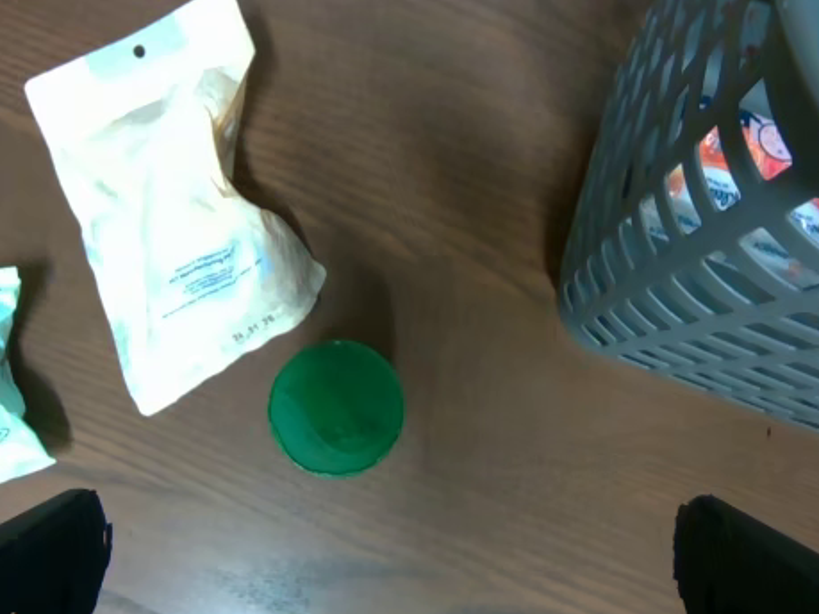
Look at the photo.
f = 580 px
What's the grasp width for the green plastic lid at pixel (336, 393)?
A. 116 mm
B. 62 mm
B
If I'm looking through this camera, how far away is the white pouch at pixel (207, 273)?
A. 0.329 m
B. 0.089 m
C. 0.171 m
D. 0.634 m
A
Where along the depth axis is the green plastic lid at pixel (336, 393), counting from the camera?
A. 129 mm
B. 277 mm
B
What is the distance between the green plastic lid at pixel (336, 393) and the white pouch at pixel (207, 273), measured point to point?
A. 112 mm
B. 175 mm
A
